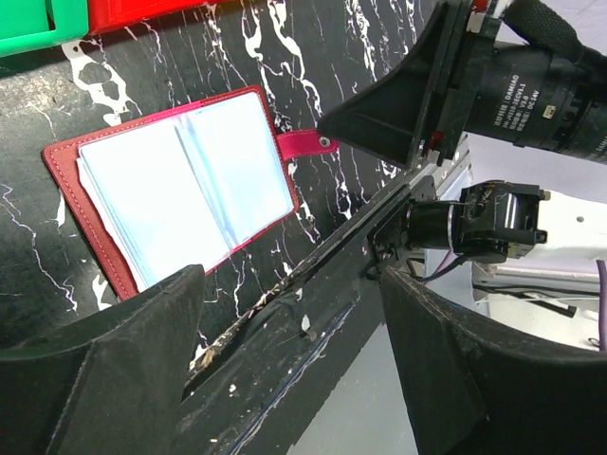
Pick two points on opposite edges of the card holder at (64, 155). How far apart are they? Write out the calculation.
True size ≈ 10.0 cm
Edge pixels: (172, 109), (233, 251)
Size in pixels = sqrt((233 - 172)^2 + (251 - 109)^2) = 155 px
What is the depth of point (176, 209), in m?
0.226
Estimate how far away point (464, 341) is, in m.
0.078
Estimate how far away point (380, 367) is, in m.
0.448
